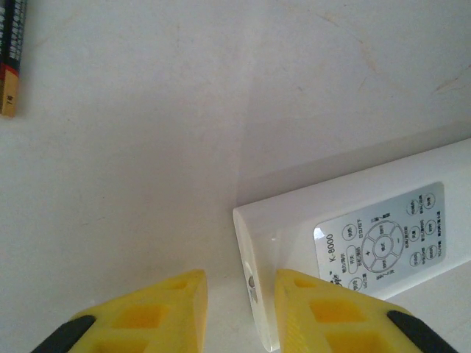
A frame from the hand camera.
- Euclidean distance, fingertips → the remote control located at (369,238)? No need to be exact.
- My estimate: 5 centimetres.
